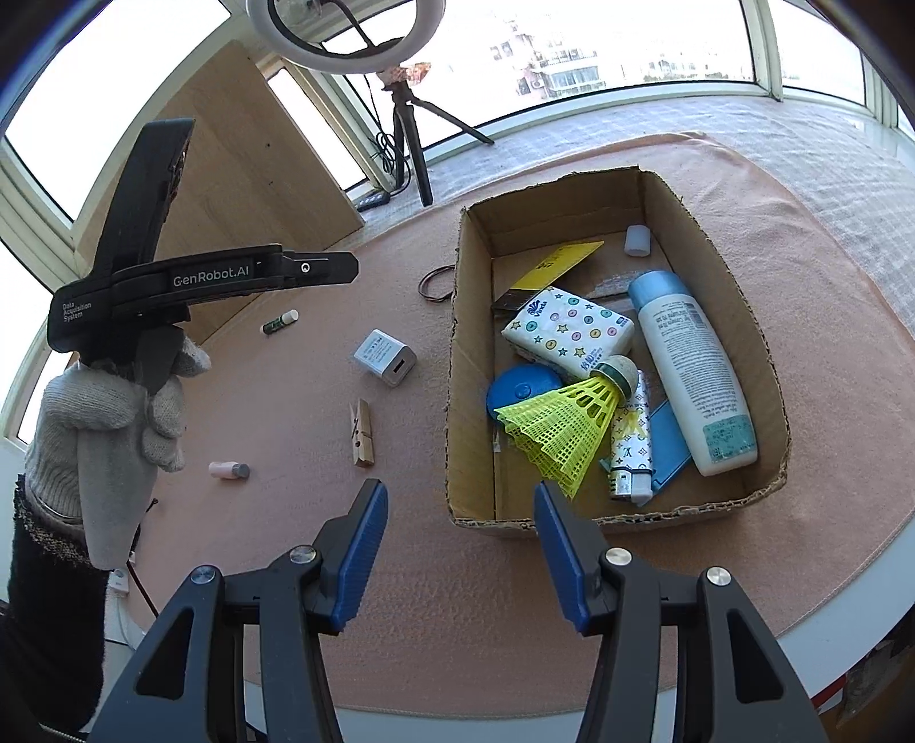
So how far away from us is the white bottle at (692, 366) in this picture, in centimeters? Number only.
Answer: 16
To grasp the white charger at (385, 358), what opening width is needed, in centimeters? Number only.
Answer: 3
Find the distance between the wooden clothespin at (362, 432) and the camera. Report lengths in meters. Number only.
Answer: 0.28
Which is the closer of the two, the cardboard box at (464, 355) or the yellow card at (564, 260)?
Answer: cardboard box
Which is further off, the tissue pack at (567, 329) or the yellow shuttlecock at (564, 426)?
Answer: tissue pack
